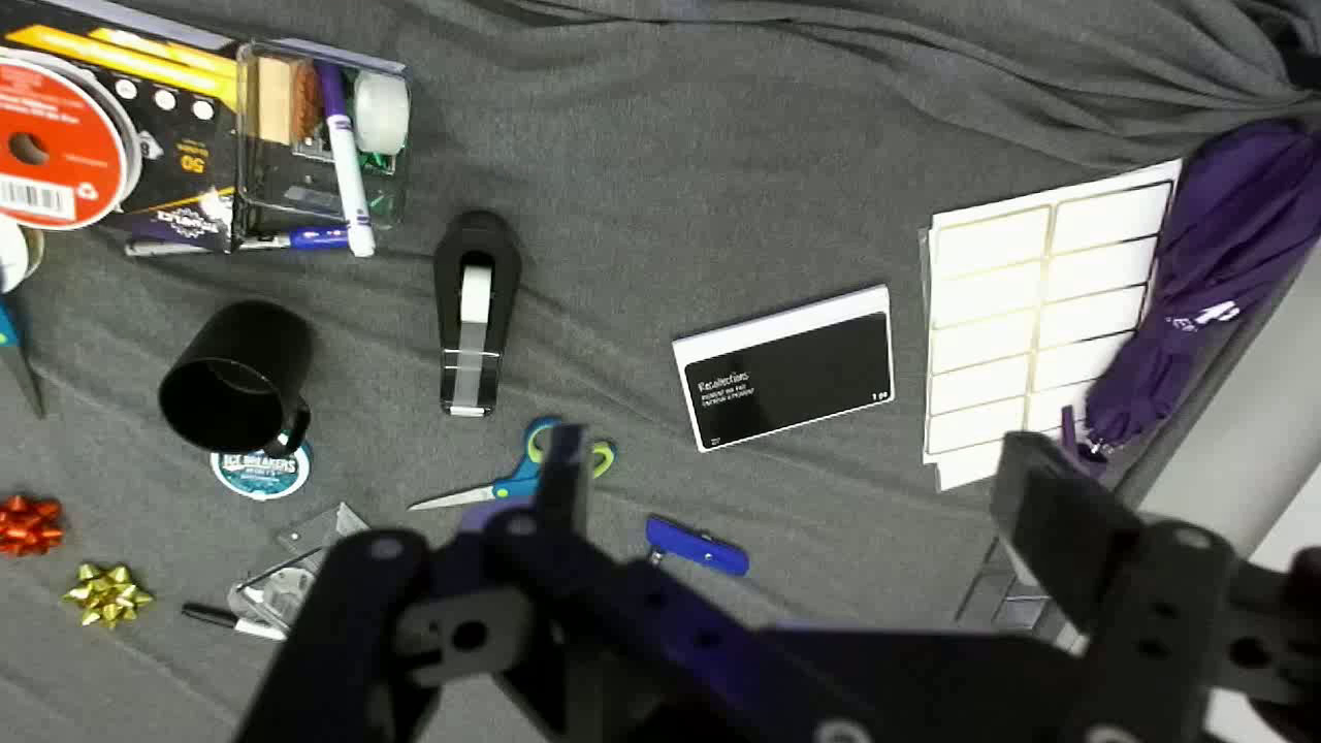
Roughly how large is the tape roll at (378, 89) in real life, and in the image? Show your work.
Real size ≈ 5.0 cm
Edges: (376, 152), (385, 74)
Size in the image = √((385 − 376)² + (152 − 74)²) = 79 px
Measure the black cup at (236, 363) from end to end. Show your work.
Real size ≈ 11.7 cm
Edges: (231, 453), (241, 302)
Size in the image = √((241 − 231)² + (453 − 302)²) = 151 px
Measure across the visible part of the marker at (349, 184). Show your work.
Real size ≈ 13.0 cm
Edges: (326, 62), (364, 256)
Size in the image = √((364 − 326)² + (256 − 62)²) = 198 px
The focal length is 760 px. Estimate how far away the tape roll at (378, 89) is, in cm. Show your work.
Distance from the camera = focal length × real size ÷ size in the image = 760 × 5.0 ÷ 79 = 48.1 cm
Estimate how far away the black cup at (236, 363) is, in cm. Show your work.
Distance from the camera = focal length × real size ÷ size in the image = 760 × 11.7 ÷ 151 = 58.9 cm
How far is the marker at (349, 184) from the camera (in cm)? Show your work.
Distance from the camera = focal length × real size ÷ size in the image = 760 × 13.0 ÷ 198 = 49.9 cm
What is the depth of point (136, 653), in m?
0.77
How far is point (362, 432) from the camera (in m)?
0.68
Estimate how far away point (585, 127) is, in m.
0.56
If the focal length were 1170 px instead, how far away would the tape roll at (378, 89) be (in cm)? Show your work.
Distance from the camera = focal length × real size ÷ size in the image = 1170 × 5.0 ÷ 79 = 74.1 cm
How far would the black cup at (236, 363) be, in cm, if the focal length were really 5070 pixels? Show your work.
Distance from the camera = focal length × real size ÷ size in the image = 5070 × 11.7 ÷ 151 = 392.8 cm
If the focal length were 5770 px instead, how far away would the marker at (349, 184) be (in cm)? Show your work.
Distance from the camera = focal length × real size ÷ size in the image = 5770 × 13.0 ÷ 198 = 378.8 cm
